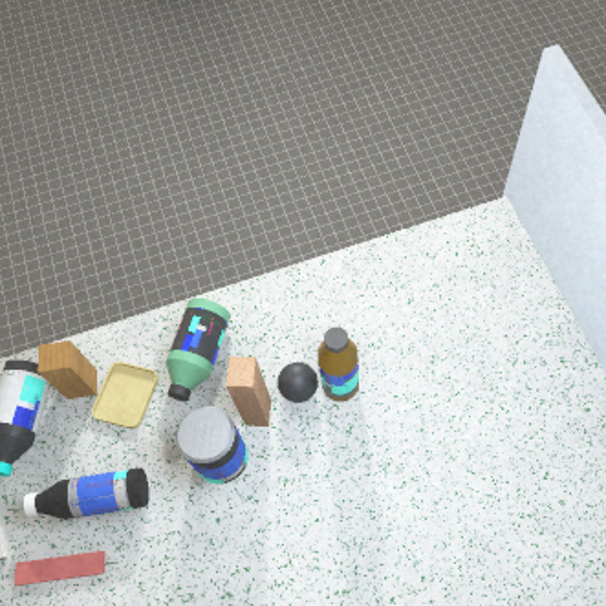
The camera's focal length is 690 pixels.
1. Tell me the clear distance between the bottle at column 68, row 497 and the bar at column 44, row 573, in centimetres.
5 centimeters.
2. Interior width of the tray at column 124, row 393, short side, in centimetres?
7 centimeters.
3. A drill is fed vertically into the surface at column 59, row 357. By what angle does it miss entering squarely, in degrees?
1°.
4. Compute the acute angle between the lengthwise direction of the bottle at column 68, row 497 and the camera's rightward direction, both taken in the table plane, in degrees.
8°.
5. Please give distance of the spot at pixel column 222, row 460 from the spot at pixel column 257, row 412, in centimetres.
9 centimeters.
